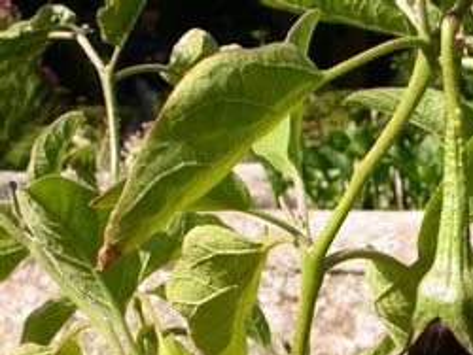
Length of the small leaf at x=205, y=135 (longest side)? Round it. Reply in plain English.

It's 12 cm long.

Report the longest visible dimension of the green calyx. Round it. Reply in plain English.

I'd say 14 cm.

